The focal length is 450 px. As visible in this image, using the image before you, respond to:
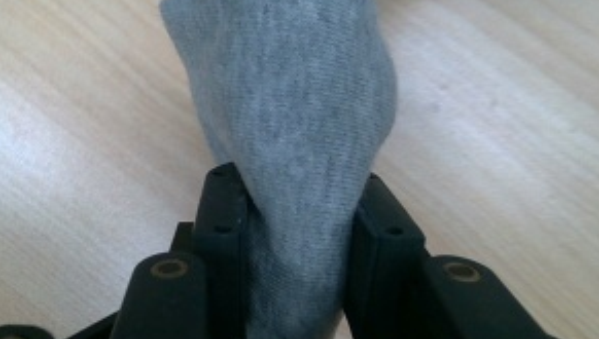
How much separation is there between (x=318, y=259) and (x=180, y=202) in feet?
0.305

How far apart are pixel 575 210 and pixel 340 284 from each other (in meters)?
0.136

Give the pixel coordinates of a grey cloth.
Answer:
(291, 132)

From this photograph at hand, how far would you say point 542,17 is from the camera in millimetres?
178

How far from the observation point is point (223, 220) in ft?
0.255

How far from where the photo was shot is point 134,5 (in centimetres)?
15.8

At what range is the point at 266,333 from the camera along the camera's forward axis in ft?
0.285

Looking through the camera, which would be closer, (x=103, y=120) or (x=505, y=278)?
(x=103, y=120)

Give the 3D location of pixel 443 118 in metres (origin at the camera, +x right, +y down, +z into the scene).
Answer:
(0.053, -0.019, 0.175)

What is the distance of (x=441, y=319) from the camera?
66 millimetres

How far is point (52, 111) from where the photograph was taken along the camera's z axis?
0.508 feet

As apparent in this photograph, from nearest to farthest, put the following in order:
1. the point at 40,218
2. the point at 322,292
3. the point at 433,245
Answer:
the point at 322,292
the point at 40,218
the point at 433,245

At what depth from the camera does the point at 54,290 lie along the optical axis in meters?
0.158

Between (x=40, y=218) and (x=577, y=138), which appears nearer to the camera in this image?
(x=40, y=218)

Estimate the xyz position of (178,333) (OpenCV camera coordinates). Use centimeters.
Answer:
(-1.6, 2.1, 5.5)

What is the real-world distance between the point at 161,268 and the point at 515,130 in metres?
0.153

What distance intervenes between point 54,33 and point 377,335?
149mm

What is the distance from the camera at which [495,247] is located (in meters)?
0.179
